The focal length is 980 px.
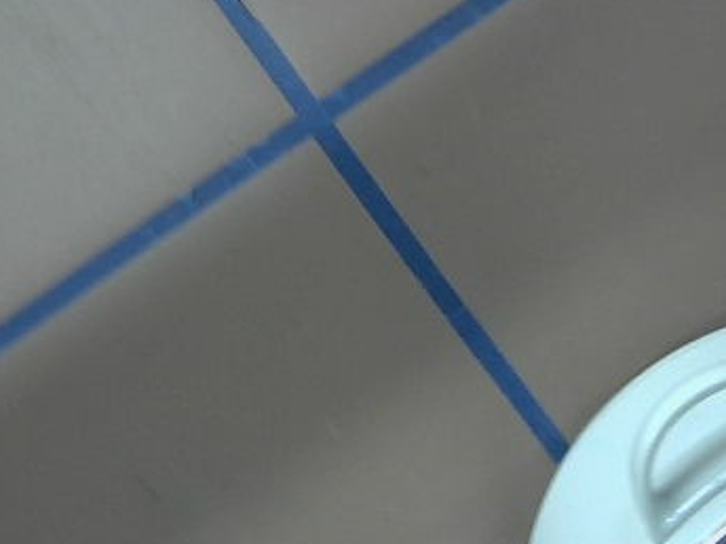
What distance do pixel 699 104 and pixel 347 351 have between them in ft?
0.581

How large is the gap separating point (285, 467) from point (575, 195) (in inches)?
6.67

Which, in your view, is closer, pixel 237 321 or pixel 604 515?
pixel 604 515

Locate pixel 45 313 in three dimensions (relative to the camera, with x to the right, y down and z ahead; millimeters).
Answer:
(-127, 16, 414)

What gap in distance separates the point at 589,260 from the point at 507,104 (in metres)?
0.074

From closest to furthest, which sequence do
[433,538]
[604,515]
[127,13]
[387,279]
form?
[604,515] < [127,13] < [387,279] < [433,538]

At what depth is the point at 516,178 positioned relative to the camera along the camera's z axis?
39.1cm

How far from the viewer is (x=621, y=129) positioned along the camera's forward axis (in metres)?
0.384

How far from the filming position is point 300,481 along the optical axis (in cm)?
43.0

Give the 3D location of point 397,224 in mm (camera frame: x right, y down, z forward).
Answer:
(14, -19, 398)

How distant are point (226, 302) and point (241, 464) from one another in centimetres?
7.3

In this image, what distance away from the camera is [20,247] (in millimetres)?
406

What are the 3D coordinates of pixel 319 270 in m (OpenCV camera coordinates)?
(-0.017, -0.001, 0.404)

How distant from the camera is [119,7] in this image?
379mm

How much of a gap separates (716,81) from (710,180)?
0.041m

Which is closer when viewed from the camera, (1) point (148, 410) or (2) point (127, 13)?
(2) point (127, 13)

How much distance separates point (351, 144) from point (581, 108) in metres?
0.093

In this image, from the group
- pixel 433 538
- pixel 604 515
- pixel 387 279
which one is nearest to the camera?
pixel 604 515

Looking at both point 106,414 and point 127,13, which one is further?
point 106,414

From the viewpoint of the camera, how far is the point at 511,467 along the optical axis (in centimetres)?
42.5

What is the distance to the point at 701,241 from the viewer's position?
39.5 centimetres

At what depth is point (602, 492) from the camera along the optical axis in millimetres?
327

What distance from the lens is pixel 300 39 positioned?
0.380 meters
